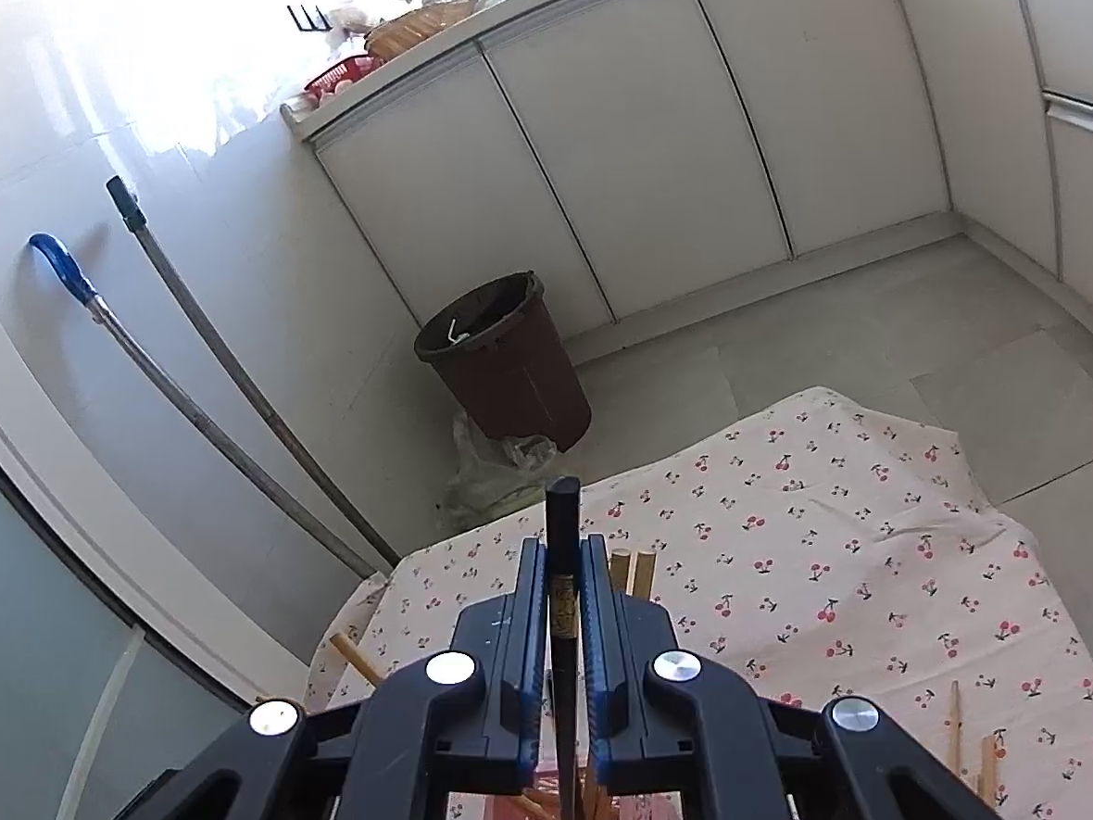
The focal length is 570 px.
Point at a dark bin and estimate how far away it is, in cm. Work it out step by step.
Pixel: (508, 372)
Edge pixels: (453, 395), (565, 351)
Apparent span = √((565 - 453)² + (395 - 351)²) = 120 px
Actual span ≈ 21.6 cm
Distance from the camera = focal length · actual span / apparent span = 570 · 21.6 / 120 = 102.6 cm
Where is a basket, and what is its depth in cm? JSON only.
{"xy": [411, 29], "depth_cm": 94.5}
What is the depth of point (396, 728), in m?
0.065
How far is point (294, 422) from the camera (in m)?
0.785
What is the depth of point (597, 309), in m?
1.207
